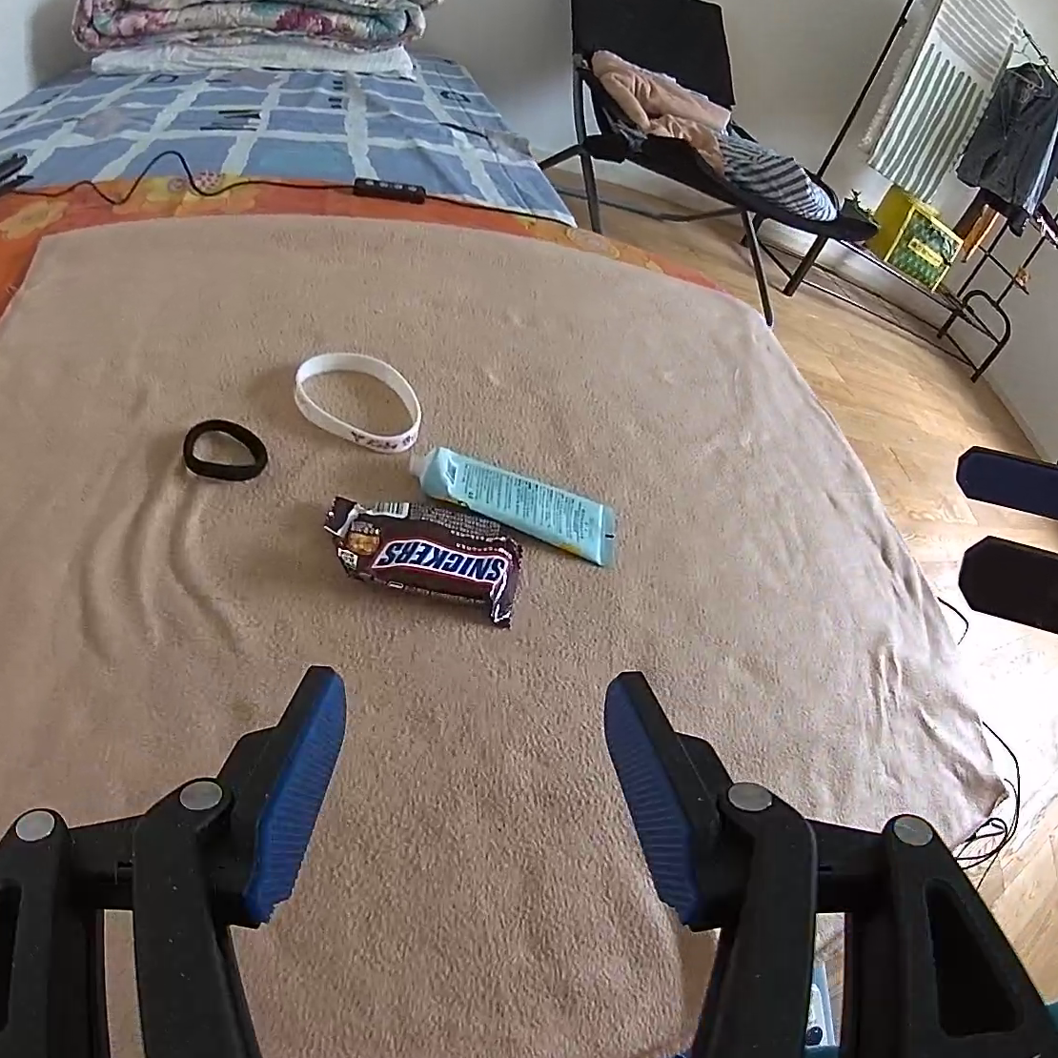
Query: Distance of the brown snack bar from the lens?
Result: 0.242 m
Query: For the tan blanket at (95,617) and the white wristband, whose distance to the camera is larger?
Result: The white wristband
Query: Tell me the actual length of the brown snack bar.
Result: 0.086 m
